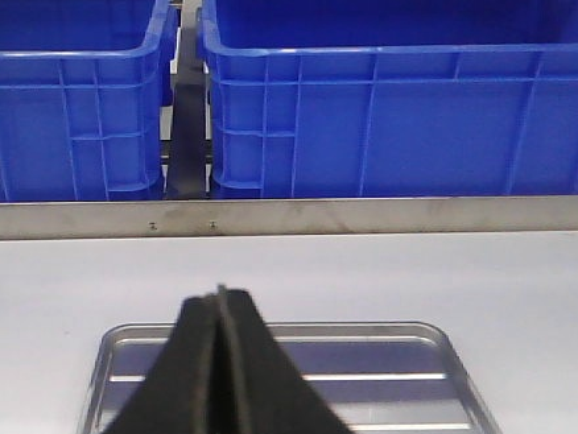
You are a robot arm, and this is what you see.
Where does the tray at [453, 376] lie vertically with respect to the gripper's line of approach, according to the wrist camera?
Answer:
Down: 8.1 in.
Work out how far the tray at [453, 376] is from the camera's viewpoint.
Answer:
16.6 in.
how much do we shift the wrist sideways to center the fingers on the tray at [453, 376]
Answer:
Right: 6.1 in.
